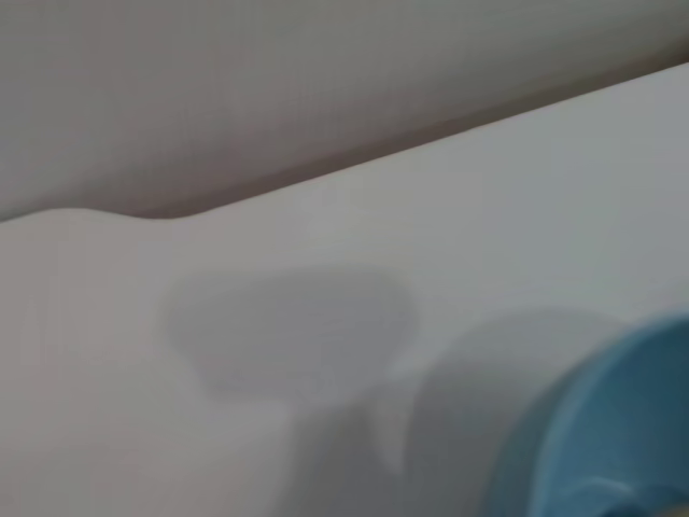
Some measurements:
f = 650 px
What's the distance to the point at 323,319 from the camera position? Answer in centimetres. Return JSON.
Answer:
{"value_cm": 27.9}
For this image, determine the depth of the point at 145,35. Answer in centimetres. Return JSON.
Answer:
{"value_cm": 24.1}
Could you estimate how far the point at 615,249 is from the camera? Answer in centimetres. Return JSON.
Answer:
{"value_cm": 30.5}
Calculate the distance from the point at 615,249 to the point at 323,319. Answer in centimetres. Return JSON.
Answer:
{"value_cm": 14.0}
From this vantage point, how far off is the point at 466,150? Answer in centimetres. Return JSON.
Answer:
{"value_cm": 32.8}
How far is it from the point at 57,236 over to the point at 145,35? Answer in centimetres. Return JSON.
Answer:
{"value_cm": 10.1}
